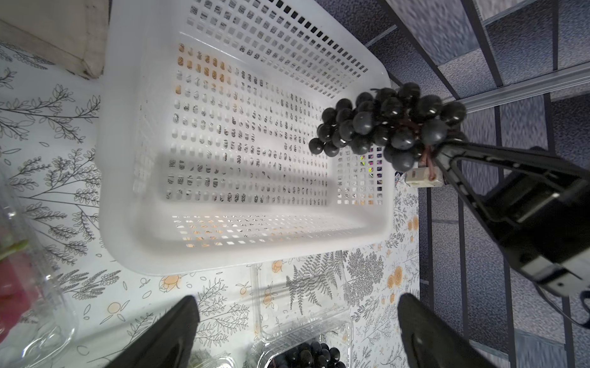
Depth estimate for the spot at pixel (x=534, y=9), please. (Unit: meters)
0.451 meters
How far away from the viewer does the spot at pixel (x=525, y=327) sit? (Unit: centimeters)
52.9 centimeters
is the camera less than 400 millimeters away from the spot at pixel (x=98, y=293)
yes
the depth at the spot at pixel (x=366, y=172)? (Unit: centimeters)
35.9 centimeters
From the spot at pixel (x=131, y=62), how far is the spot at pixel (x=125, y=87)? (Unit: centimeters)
1.6 centimeters
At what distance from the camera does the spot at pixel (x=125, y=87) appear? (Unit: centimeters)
13.3 centimeters
